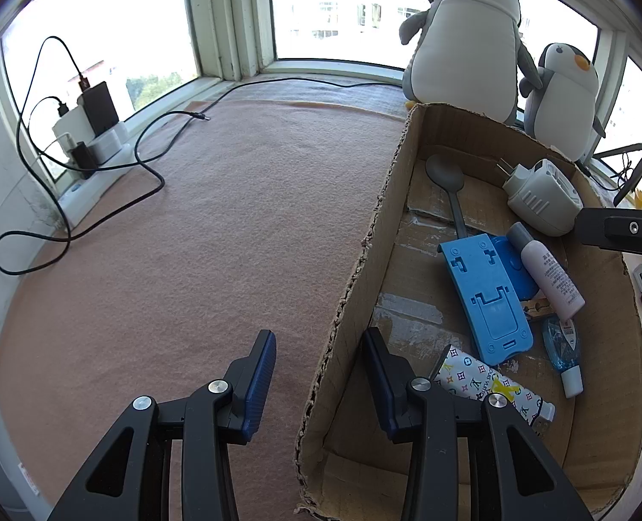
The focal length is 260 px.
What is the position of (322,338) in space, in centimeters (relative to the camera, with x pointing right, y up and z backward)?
(0.1, -4.0, -13.2)

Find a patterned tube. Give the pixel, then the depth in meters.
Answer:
(487, 381), 0.097 meters

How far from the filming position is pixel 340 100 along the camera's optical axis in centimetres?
32.6

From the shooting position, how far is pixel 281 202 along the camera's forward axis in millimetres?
193

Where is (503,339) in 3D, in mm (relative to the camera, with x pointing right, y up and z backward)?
(96, -41, -108)

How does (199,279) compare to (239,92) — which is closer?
(199,279)

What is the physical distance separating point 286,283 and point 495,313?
0.120 metres

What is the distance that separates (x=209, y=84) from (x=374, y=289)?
0.503 metres

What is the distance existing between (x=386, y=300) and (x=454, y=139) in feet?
0.542

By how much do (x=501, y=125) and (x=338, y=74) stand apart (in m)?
0.358

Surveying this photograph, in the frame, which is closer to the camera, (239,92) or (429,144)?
(429,144)

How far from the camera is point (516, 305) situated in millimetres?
116

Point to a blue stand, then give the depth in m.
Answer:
(487,292), 0.123 m

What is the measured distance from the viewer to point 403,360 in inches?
3.55

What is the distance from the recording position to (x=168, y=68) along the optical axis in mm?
320

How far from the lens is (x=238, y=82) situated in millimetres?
410

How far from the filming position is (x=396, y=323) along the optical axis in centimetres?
13.2

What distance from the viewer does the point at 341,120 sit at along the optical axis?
0.277m
